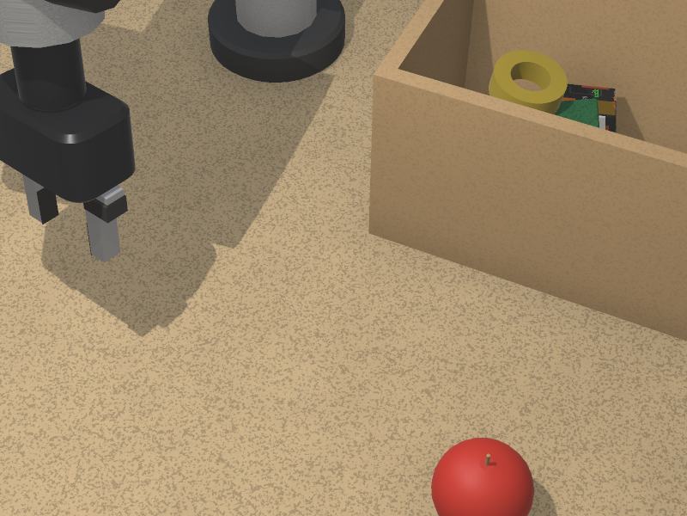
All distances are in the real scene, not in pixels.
Query: how far is it the spot at 629,294 to the spot at 285,74
Reply in plain English.
Result: My estimate is 0.39 m.
Query: What's the depth of the spot at 510,470 in this frame? Reply in plain English.
Result: I'd say 0.75 m.
Query: What distance separates the spot at 474,89 from the camera? Reply in plain English.
Result: Roughly 1.06 m from the viewpoint.
Query: Is it the spot at 565,283 or the spot at 285,74 that's farther from the camera? Reply in plain English.
Result: Probably the spot at 285,74.
Query: Give me the range from the camera to the spot at 229,52. Reply in plain English.
Result: The depth is 1.09 m.
Query: What distance is the spot at 629,294 from the camera at? Reply in plain English.
Result: The spot at 629,294 sits about 0.89 m away.
Query: The spot at 604,74 is how far from the camera? Reply in plain English.
Result: Its depth is about 0.99 m.
